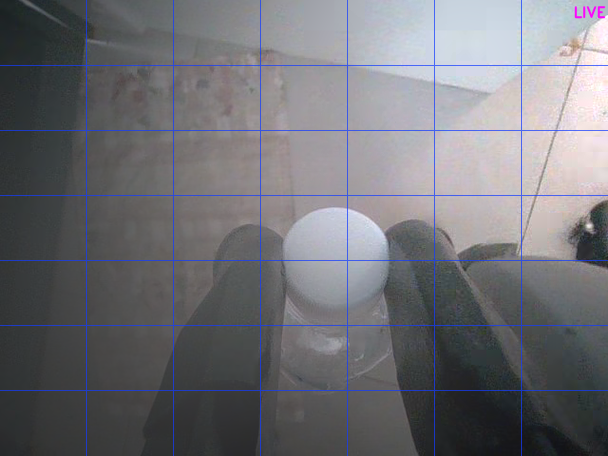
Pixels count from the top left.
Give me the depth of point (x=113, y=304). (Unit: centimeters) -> 70.7 cm
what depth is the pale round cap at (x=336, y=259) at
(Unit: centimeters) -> 9.1 cm
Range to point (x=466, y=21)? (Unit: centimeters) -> 36.8 cm
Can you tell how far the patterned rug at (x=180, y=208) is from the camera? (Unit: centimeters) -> 66.4 cm
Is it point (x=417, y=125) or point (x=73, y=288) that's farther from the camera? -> Point (x=73, y=288)
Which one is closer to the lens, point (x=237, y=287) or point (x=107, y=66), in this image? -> Point (x=237, y=287)
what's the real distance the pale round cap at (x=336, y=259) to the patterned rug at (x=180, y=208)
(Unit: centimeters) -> 61.8 cm
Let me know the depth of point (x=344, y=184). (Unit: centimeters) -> 62.3 cm
